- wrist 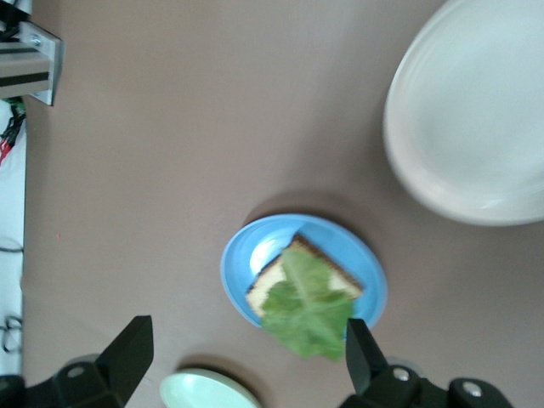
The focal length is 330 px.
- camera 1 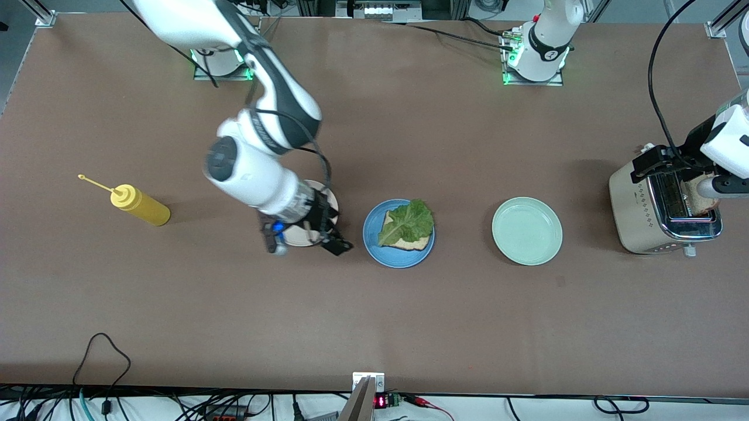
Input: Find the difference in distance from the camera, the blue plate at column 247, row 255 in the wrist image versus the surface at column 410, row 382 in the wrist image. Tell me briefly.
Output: About 31.5 cm.
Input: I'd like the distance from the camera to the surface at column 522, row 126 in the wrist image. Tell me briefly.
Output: About 27.4 cm from the camera.
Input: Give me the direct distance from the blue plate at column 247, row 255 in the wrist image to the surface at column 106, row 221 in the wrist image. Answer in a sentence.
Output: That's roughly 21.9 cm.
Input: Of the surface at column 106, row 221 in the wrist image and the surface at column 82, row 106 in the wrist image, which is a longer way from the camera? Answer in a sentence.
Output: My answer is the surface at column 106, row 221 in the wrist image.
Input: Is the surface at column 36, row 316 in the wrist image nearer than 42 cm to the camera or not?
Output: No.
